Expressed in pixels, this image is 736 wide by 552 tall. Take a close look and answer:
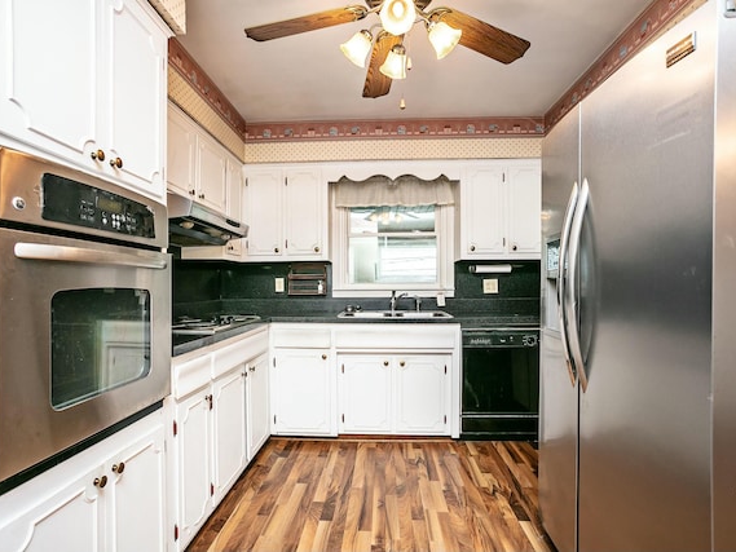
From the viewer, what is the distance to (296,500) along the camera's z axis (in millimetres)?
2167

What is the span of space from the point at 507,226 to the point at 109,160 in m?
2.81

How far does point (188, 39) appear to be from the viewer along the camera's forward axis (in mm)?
2187

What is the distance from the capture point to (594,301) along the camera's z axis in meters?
1.29

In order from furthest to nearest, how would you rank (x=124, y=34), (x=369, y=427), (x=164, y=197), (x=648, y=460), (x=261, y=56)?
(x=369, y=427) > (x=261, y=56) > (x=164, y=197) > (x=124, y=34) > (x=648, y=460)

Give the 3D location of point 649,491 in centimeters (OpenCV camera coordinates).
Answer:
(72, 56, 104)

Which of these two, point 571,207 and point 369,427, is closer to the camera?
point 571,207

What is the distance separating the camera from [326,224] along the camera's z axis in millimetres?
3318

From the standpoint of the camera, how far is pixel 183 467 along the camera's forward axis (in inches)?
65.7

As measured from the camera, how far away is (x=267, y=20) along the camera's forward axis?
2047 mm

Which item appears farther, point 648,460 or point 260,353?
point 260,353

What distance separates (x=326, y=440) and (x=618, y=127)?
2666mm

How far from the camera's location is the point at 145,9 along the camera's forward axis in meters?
1.38

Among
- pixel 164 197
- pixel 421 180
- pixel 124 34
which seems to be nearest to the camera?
pixel 124 34

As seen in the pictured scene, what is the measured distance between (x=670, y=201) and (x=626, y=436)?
65cm

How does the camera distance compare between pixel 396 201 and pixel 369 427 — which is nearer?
pixel 369 427

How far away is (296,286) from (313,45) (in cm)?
193

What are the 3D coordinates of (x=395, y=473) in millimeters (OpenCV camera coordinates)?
(165, 1208, 2466)

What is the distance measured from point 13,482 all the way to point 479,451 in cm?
259

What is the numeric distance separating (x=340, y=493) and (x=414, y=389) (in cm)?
96

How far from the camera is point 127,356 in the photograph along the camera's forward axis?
1264 millimetres

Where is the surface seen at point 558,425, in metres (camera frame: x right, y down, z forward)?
(0.76, 0.60, 1.63)

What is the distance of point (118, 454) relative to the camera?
1202mm
